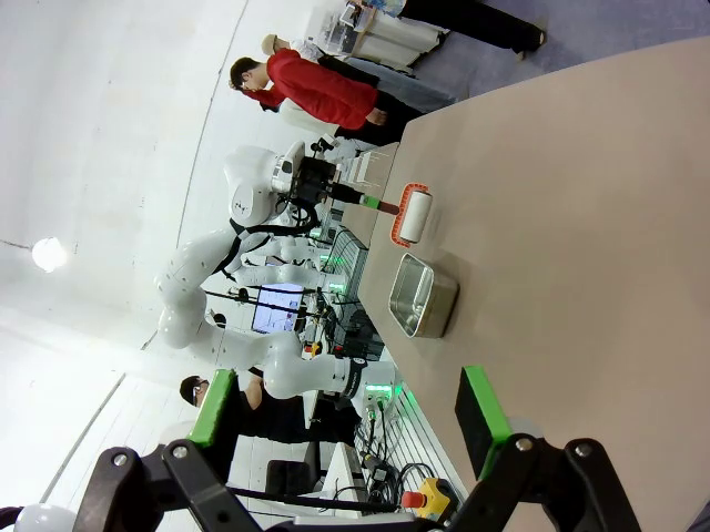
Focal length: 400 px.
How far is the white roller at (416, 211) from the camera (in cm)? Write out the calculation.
Actual size ≈ 10.6 cm
Endpoints: (407, 241), (423, 191)
Apparent size = √((423 - 407)² + (241 - 191)²) = 52 px
Depth = focal length · actual size / apparent size = 400 · 10.6 / 52 = 81.5 cm
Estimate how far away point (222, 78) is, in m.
3.854
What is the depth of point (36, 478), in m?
1.953
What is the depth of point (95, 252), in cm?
411.3
